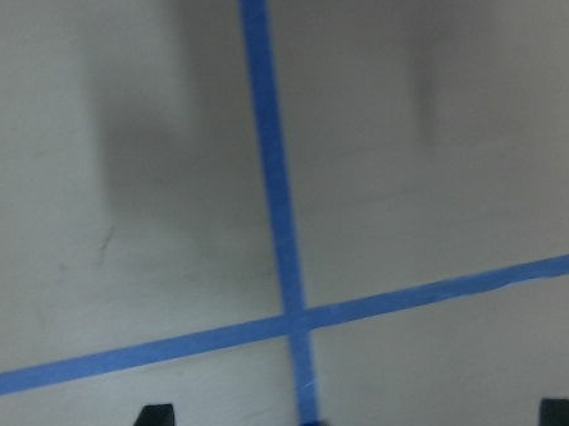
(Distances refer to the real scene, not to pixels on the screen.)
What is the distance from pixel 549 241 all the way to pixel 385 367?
0.10 m

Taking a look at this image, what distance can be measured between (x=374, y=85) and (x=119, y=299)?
13.4cm

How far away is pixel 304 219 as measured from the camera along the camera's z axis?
247 mm

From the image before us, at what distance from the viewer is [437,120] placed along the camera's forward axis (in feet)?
0.80

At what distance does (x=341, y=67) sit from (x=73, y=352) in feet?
0.52

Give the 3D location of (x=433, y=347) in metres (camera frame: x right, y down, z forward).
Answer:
(0.070, 0.063, 0.277)

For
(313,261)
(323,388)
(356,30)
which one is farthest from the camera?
(323,388)

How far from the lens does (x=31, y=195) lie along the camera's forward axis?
225 mm

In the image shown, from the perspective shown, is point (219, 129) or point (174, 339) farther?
point (174, 339)

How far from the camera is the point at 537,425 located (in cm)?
30.4

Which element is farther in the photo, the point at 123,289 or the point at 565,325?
the point at 565,325

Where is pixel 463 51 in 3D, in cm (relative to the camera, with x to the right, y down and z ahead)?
(7.2, -6.5, 23.6)

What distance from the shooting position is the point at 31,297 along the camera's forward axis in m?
0.24

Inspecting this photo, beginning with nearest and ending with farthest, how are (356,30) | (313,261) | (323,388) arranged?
(356,30)
(313,261)
(323,388)

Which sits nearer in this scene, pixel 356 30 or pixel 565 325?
pixel 356 30

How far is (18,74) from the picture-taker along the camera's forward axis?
0.21 meters

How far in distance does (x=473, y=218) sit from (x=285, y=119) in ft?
0.32

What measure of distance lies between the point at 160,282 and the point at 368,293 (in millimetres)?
90

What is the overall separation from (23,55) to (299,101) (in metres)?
0.10

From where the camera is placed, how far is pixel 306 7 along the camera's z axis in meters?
0.22

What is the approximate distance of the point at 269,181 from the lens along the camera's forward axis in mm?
239

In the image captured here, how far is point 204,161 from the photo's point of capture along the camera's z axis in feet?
0.76

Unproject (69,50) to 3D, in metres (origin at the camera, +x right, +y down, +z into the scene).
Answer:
(-0.076, -0.057, 0.212)
